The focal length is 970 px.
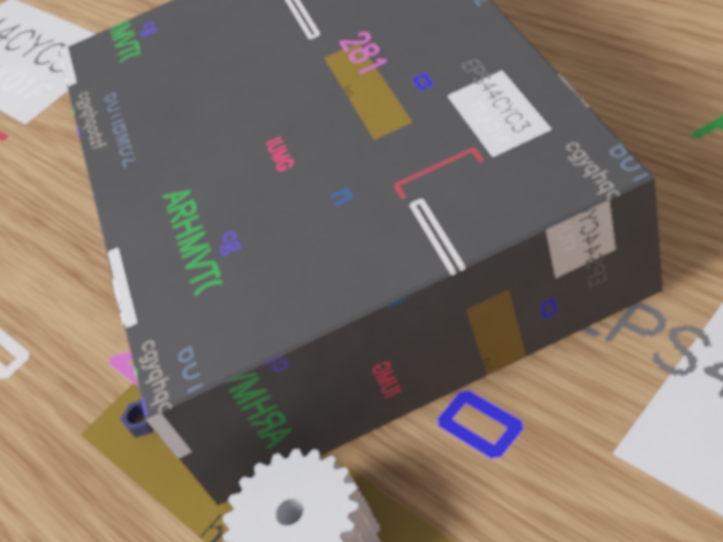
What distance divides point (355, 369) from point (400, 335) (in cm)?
1.5

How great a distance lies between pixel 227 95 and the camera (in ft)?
1.023

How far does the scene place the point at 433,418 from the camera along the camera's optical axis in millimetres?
270

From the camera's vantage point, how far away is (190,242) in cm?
27.2

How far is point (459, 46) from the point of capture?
0.971 ft

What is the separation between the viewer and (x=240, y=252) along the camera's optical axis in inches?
10.39

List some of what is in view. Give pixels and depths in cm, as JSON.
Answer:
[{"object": "box", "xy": [344, 197], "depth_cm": 26.7}, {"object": "nut", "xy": [132, 417], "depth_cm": 29.7}]

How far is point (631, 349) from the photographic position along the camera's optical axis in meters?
0.267

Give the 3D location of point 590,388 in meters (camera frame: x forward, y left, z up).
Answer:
(0.262, -0.062, -0.032)

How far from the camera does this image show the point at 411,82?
29.1cm

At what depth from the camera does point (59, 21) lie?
470 mm

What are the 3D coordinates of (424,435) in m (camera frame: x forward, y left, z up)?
(0.267, -0.017, -0.045)
